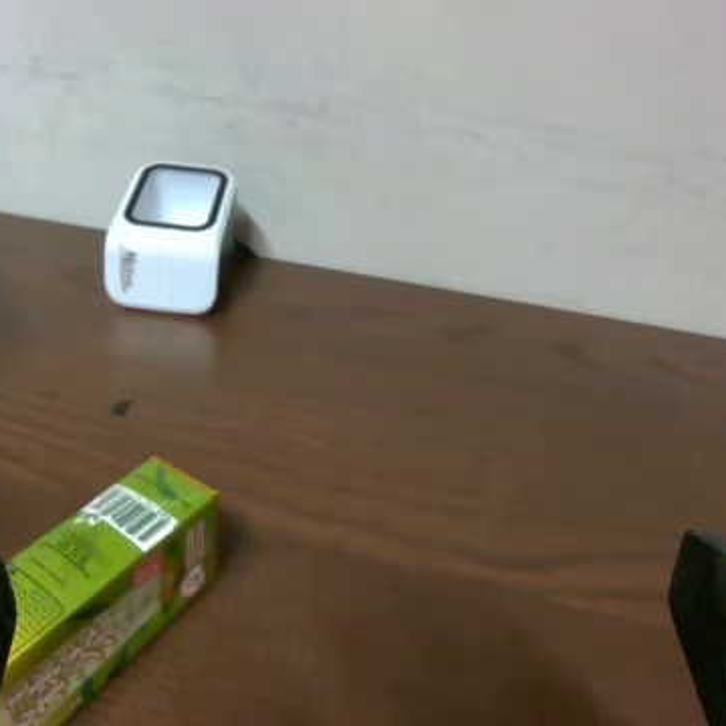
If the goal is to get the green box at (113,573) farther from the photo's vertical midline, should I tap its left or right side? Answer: right
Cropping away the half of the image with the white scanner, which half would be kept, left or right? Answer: right
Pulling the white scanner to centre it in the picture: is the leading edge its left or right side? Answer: right
